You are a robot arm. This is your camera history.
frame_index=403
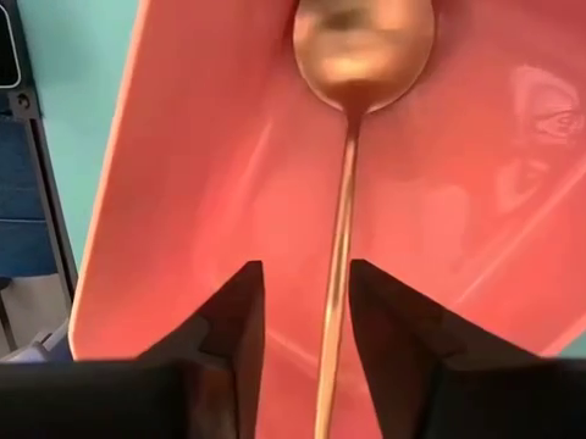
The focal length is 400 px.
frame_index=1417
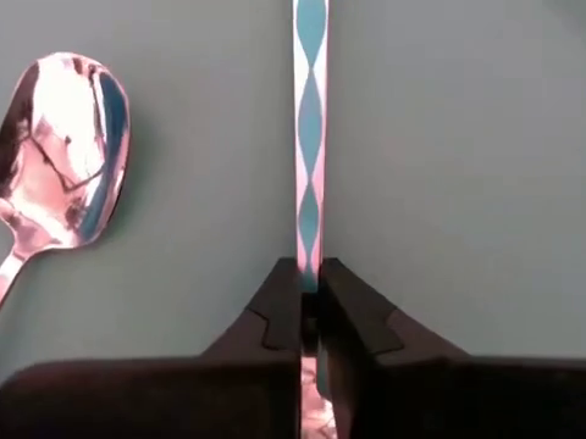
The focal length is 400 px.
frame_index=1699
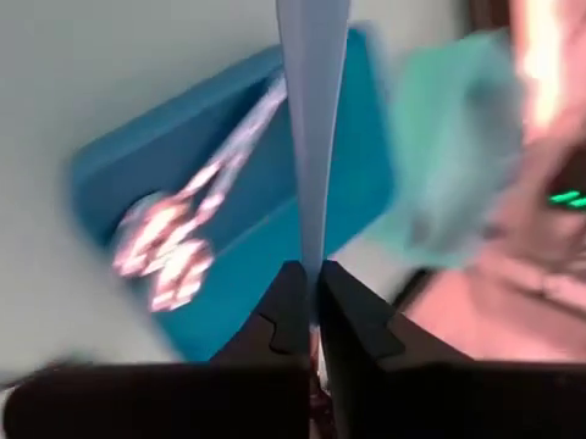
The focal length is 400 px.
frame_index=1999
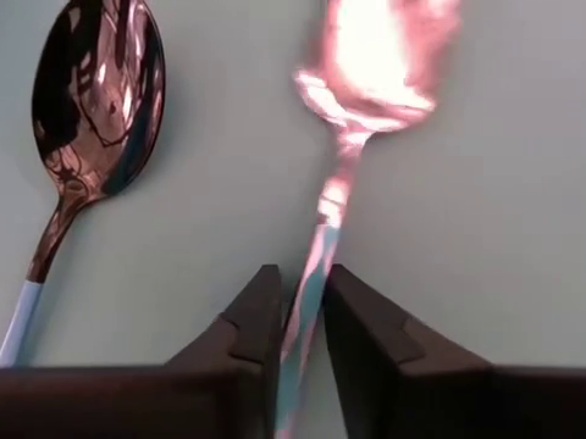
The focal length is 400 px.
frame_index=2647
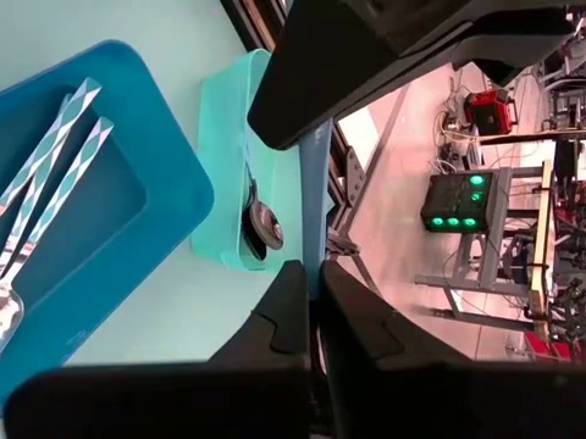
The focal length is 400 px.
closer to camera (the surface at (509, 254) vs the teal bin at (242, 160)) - The teal bin at (242, 160).
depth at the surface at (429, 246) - 3.828 m.
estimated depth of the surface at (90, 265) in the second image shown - 0.101 m.
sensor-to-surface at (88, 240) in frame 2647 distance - 0.274 m.
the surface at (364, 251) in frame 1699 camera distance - 0.402 m.
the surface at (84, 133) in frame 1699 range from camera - 0.206 m.
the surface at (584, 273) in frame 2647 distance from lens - 3.499 m.
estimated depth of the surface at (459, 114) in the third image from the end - 0.421 m.
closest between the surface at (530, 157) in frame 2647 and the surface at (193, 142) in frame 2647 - The surface at (193, 142) in frame 2647.
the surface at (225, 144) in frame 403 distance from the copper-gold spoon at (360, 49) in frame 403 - 0.072 m.
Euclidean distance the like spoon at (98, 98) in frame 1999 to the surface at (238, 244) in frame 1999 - 0.052 m.
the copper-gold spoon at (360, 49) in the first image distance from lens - 0.133 m.
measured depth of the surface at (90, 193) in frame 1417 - 0.093 m.
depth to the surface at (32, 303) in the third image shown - 0.214 m.
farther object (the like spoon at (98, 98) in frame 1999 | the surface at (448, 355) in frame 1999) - The like spoon at (98, 98) in frame 1999.
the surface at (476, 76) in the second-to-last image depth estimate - 0.117 m.
